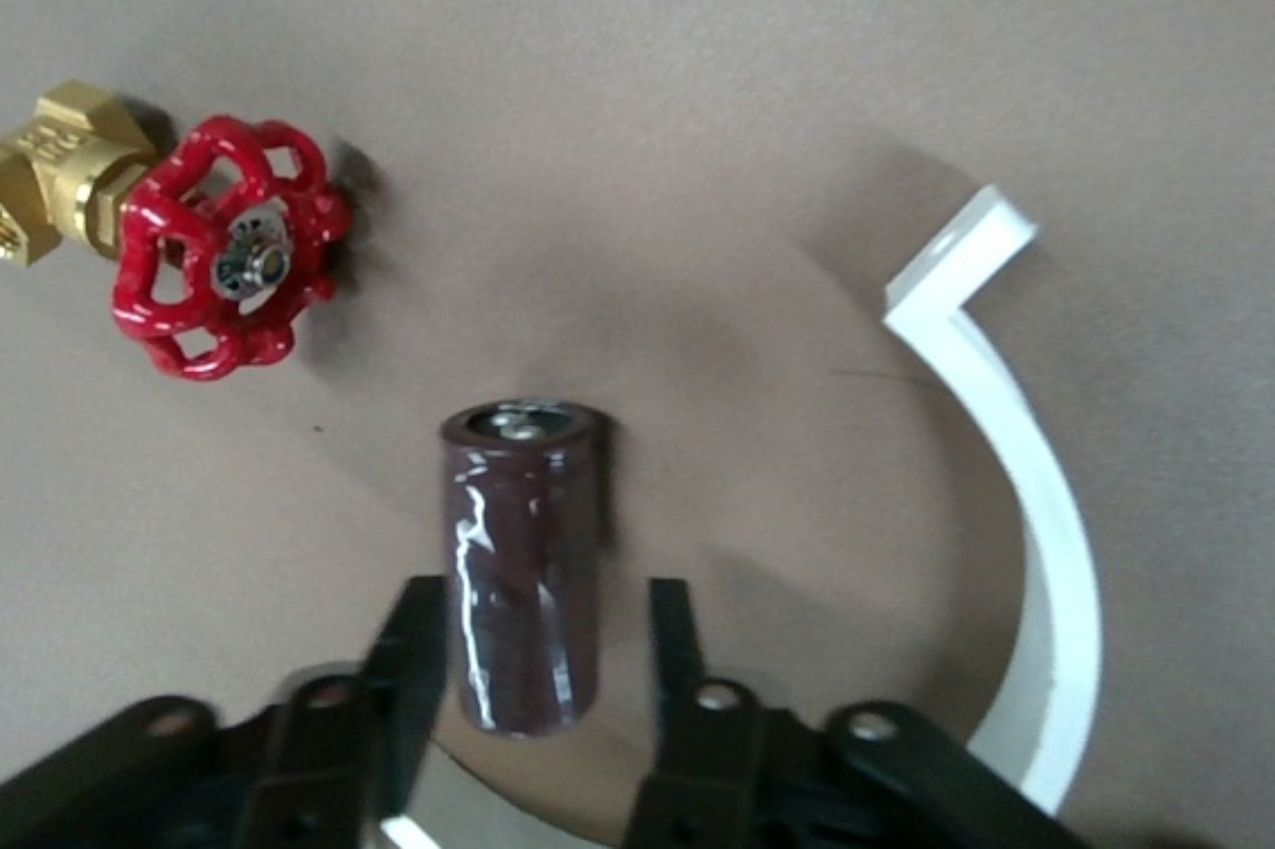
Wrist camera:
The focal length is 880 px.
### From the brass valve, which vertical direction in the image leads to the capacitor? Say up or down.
down

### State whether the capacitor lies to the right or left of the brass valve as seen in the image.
right

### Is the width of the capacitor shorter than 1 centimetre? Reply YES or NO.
NO

